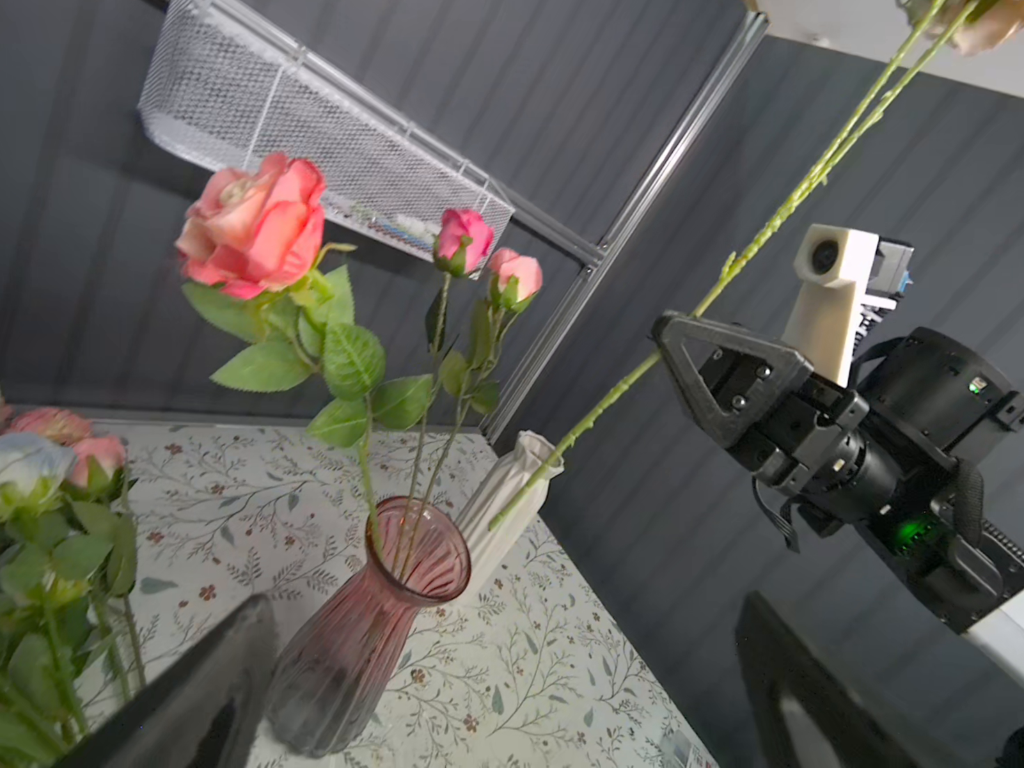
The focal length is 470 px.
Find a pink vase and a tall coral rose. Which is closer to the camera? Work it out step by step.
Pink vase: at (341, 656), depth ≈ 39.2 cm
Tall coral rose: at (248, 244), depth ≈ 21.6 cm
Comparison: 21.6 < 39.2
Closer: tall coral rose
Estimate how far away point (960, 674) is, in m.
0.585
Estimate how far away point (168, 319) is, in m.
0.583
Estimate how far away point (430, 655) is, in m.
0.566
